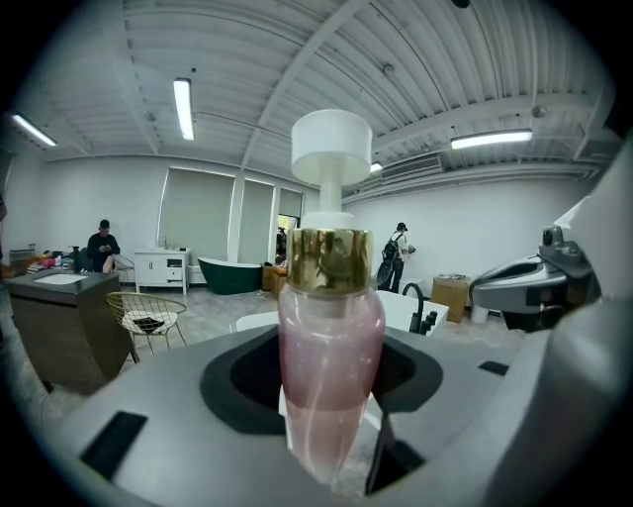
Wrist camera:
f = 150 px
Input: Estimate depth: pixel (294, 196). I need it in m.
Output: roughly 3.89 meters
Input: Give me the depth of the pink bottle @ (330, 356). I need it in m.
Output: roughly 0.08 meters
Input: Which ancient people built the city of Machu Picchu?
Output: The Inca built Machu Picchu in the 15th century.
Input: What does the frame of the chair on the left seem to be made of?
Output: It seems to be made of thin metal wire.
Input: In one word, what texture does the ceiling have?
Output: Ridged
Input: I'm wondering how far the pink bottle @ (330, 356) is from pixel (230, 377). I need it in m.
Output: roughly 0.07 meters
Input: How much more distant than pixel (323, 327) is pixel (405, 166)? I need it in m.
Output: roughly 2.31 meters
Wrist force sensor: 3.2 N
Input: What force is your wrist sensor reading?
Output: 3.2 N
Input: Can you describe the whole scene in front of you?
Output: A pink bottle with a white top and a shiny gold collar is right in front of me. Behind it is a large, bright room with white walls, a dark green bathtub, a white cabinet and a desk. One person in dark clothes is on the left, and another wearing a backpack stands further back.
